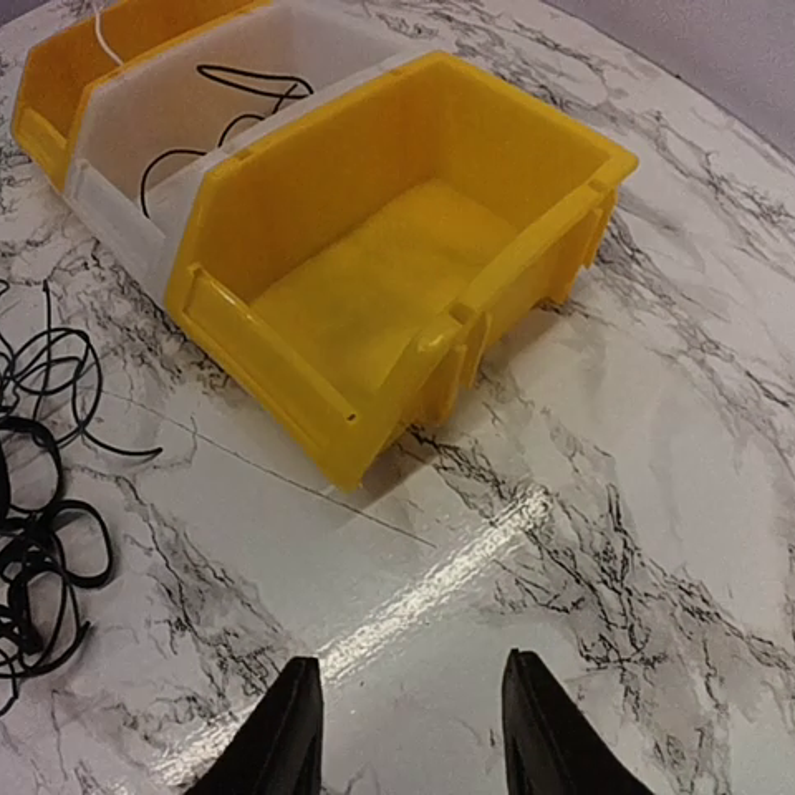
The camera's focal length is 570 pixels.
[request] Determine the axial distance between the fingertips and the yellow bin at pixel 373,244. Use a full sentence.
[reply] Only counting the approach direction, the yellow bin at pixel 373,244 is forward of the fingertip plane by 23.0 cm.
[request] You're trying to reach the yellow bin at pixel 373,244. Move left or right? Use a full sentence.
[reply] In the photo, the yellow bin at pixel 373,244 is found to the left of the gripper.
